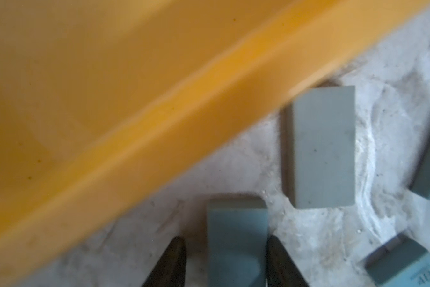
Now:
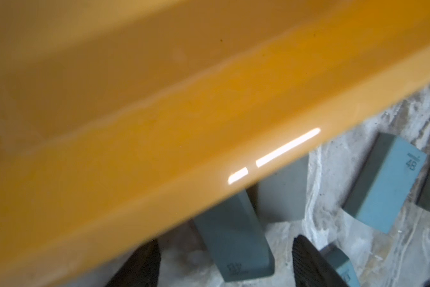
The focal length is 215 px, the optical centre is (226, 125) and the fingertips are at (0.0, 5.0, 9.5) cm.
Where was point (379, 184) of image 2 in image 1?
out of view
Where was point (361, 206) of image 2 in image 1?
out of view
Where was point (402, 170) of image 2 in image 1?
out of view
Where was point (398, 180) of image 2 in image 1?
out of view
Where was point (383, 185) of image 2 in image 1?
out of view
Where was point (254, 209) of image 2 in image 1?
[289, 198]
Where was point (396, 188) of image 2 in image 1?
out of view
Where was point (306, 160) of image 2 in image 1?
[352, 135]
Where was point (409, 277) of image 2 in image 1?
out of view
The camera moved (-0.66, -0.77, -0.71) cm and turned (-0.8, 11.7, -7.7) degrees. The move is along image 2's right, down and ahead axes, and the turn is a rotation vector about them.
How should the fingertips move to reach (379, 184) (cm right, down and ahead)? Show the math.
In image 1: out of view, so can't triangulate
Depth ≈ 10.6 cm
Right of the camera ≈ 7.6 cm
Down from the camera ≈ 2.7 cm
Offset = (right, down, depth) − fingertips = (7.6, 2.7, 10.6) − (0.0, 5.0, 9.5) = (7.6, -2.3, 1.1) cm
Between the fingers? no
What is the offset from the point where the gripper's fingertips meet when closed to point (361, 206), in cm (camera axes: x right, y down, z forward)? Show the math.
In image 1: out of view, so can't triangulate
Depth ≈ 10.7 cm
Right of the camera ≈ 6.7 cm
Down from the camera ≈ 3.8 cm
Offset = (right, down, depth) − fingertips = (6.7, 3.8, 10.7) − (0.0, 5.0, 9.5) = (6.7, -1.2, 1.2) cm
Between the fingers? no
